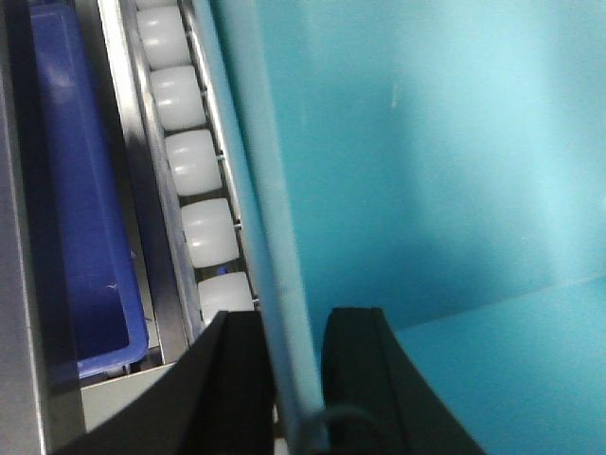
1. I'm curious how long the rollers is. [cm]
3.4 centimeters
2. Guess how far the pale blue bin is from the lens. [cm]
20.9 centimeters
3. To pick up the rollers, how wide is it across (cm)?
2.4 centimeters
